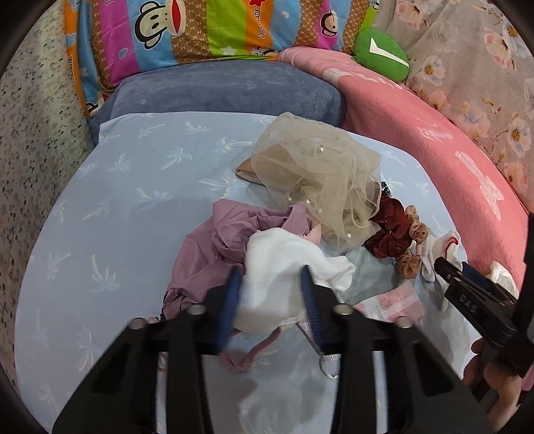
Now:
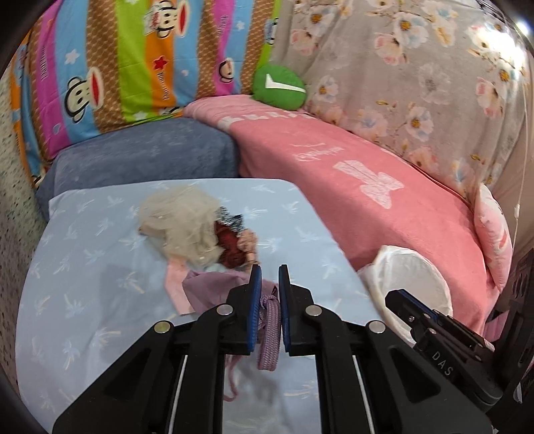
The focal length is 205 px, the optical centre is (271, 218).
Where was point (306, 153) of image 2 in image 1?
[428, 130]
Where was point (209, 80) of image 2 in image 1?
[311, 28]
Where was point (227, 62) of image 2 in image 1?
[332, 15]
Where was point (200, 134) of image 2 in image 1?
[304, 80]
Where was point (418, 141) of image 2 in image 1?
[514, 155]
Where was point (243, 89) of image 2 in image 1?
[344, 48]
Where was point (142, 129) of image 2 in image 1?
[230, 65]
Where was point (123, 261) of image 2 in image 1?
[205, 216]
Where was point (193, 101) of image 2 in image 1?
[290, 47]
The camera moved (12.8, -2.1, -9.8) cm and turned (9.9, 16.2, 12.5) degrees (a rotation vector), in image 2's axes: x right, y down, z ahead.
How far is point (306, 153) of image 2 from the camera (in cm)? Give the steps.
In image 1: (428, 130)
Lens distortion: too large to triangulate
Estimated depth ≈ 62.2 cm
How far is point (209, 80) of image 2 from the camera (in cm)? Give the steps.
In image 1: (311, 28)
Lens distortion: too large to triangulate
Estimated depth ≈ 84.8 cm
